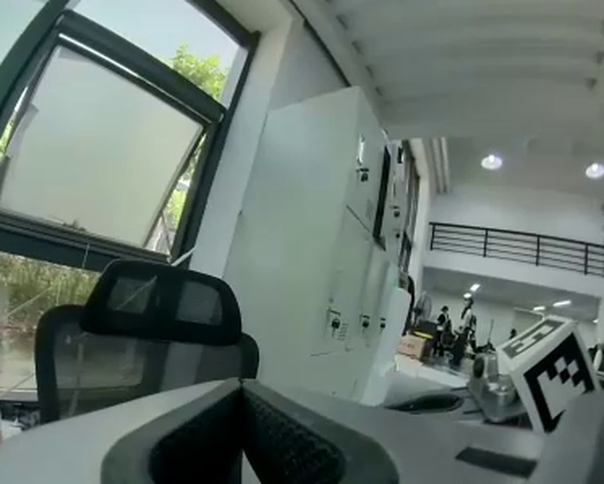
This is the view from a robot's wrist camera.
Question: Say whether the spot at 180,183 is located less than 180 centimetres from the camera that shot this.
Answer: yes

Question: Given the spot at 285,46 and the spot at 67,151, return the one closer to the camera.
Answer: spot at 67,151

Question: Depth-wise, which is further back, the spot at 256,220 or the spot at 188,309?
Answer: spot at 256,220

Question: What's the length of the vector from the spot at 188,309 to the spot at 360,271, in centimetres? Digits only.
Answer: 60.3

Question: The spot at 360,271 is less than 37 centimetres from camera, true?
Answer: no

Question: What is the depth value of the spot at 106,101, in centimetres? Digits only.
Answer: 75.8

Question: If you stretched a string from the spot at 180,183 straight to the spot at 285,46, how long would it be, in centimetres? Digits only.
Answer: 92.4

